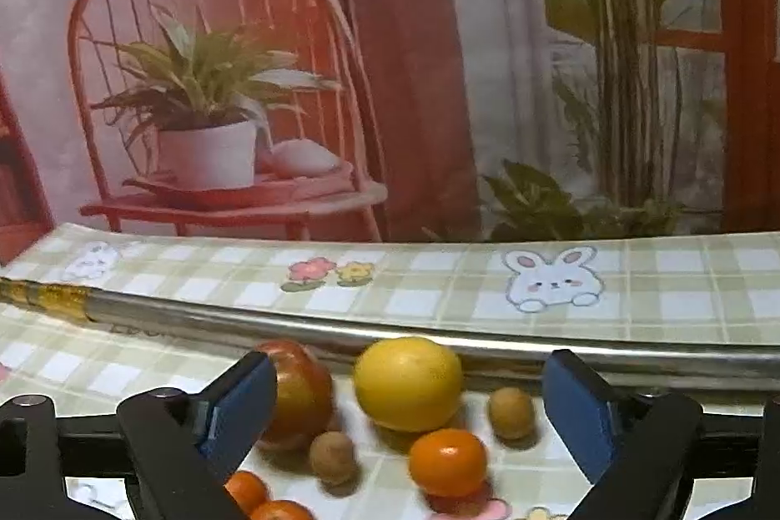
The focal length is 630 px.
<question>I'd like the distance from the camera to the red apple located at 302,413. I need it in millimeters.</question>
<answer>314 millimeters or so.</answer>
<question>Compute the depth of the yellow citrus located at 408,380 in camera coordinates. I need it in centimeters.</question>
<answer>It's roughly 31.8 centimeters from the lens.</answer>
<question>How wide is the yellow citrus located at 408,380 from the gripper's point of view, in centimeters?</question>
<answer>Best guess: 5.8 centimeters.</answer>
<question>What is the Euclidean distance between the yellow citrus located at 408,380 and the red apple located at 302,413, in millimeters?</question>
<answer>Looks like 59 millimeters.</answer>
